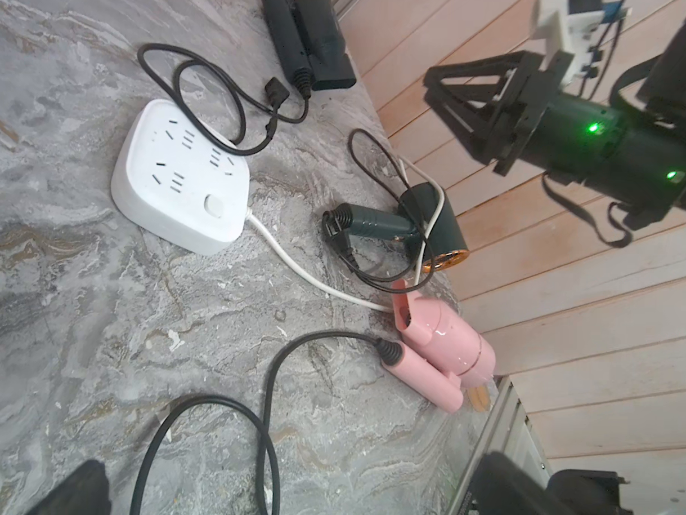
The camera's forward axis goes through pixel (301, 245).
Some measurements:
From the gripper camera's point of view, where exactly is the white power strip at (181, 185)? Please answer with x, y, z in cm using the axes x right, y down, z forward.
-7.9, -4.8, 26.8

